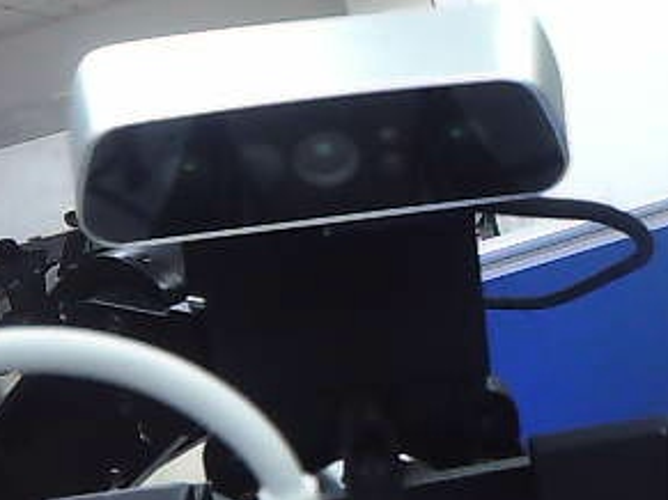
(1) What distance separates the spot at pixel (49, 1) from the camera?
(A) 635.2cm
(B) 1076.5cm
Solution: (A) 635.2cm
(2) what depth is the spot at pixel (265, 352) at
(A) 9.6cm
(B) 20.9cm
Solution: (B) 20.9cm
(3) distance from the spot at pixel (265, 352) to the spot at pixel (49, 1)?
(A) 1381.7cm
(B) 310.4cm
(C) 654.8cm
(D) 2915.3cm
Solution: (C) 654.8cm
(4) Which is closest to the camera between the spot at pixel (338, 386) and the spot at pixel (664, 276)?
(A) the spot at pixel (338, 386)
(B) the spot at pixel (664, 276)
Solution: (A) the spot at pixel (338, 386)
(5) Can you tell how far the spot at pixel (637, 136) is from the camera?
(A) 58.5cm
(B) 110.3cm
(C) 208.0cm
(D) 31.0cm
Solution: (C) 208.0cm
